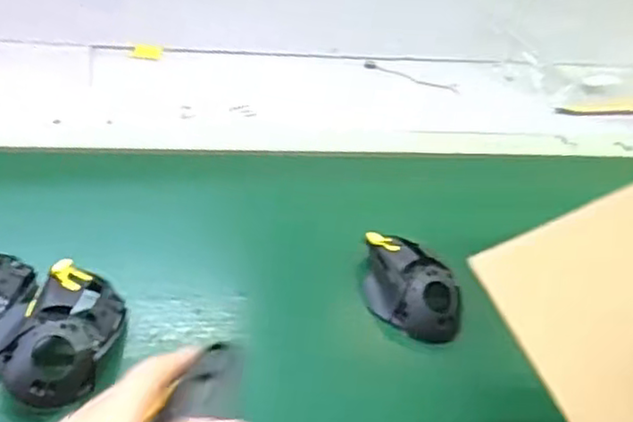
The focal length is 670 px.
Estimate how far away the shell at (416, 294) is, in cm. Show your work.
Edges: (363, 262), (461, 320)
Actual size ≈ 9.2 cm
Size in pixels = sqrt((461 - 363)^2 + (320 - 262)^2) = 114 px
Distance from the camera = focal length * actual size / size in pixels = 670 * 9.2 / 114 = 54.1 cm
